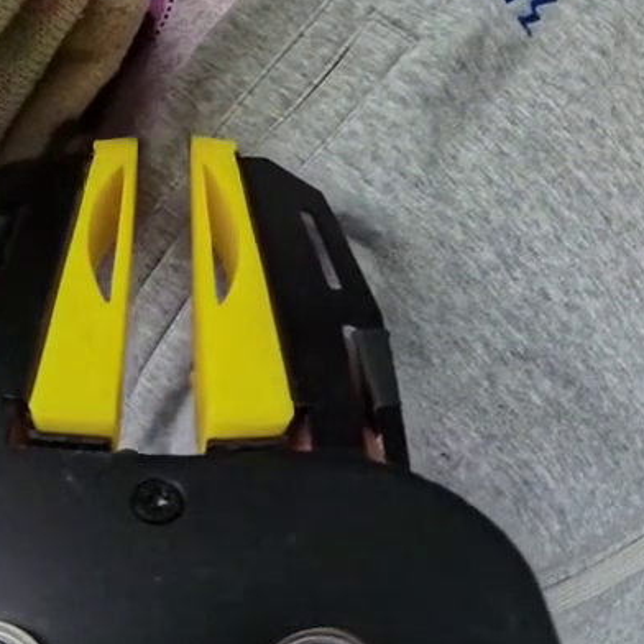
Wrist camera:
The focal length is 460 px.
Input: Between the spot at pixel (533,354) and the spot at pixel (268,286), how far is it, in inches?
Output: 5.9 in
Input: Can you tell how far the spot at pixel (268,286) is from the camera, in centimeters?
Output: 8.8 cm
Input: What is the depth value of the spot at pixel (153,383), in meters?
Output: 0.213 m
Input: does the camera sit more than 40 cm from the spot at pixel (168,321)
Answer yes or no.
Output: No
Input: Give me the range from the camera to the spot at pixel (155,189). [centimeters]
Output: 19.0 cm
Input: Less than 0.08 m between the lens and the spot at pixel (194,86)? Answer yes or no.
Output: No
